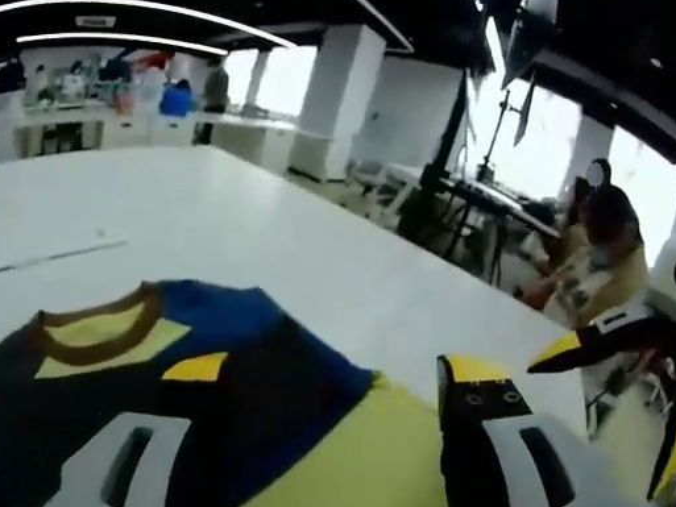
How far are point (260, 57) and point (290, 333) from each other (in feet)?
20.010

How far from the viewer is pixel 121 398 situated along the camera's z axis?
12.4cm

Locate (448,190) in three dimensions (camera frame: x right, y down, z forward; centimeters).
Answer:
(26.4, -14.8, 61.7)

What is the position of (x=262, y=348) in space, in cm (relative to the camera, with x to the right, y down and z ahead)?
(-6.0, 7.7, 21.1)

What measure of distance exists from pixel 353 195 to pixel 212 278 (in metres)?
3.419

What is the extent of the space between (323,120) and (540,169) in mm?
3278

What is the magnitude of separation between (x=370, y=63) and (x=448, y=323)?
14.560 feet

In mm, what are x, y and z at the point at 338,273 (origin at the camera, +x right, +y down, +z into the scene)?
(0, 26, 362)

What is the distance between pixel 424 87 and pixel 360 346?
471.3 centimetres

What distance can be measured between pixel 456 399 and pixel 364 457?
0.116m

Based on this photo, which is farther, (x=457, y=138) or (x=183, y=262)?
(x=457, y=138)

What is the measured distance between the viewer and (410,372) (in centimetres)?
23.6

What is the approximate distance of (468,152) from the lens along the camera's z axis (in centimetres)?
52.7

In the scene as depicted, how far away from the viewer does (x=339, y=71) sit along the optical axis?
3489 mm

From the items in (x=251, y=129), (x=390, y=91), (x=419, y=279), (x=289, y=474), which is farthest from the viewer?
(x=390, y=91)

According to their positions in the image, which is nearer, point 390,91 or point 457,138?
point 457,138

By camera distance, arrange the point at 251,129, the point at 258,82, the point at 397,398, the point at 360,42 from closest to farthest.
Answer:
the point at 397,398 < the point at 251,129 < the point at 360,42 < the point at 258,82

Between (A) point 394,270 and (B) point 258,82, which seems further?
(B) point 258,82

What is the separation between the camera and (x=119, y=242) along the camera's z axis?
0.267 m

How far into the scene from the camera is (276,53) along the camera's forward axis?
4.374 meters

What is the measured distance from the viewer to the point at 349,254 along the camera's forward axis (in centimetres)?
41.7

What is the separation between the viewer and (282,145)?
2.852 meters

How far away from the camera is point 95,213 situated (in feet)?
0.973
